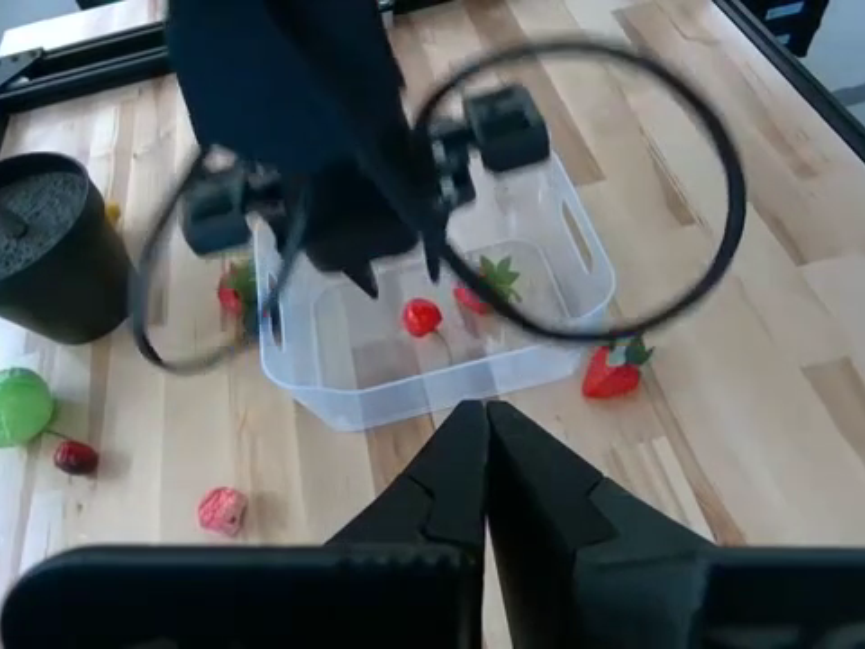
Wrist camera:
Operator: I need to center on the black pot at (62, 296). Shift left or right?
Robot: left
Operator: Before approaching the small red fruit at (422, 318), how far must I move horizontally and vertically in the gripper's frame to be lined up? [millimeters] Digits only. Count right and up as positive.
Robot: -23, -70
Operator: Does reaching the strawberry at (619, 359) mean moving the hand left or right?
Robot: right
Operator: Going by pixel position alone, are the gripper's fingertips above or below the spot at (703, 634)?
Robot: above
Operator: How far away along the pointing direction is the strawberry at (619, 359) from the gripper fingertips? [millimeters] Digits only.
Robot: 230
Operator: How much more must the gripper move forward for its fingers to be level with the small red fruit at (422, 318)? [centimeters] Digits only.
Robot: 27.3
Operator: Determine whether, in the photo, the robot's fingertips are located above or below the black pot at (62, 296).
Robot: below
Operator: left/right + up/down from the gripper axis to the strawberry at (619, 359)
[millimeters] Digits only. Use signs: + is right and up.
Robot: 97, -82
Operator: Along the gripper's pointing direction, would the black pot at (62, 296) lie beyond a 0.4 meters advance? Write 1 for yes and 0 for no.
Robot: 0
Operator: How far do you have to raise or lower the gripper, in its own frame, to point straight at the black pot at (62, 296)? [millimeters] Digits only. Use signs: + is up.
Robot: -53
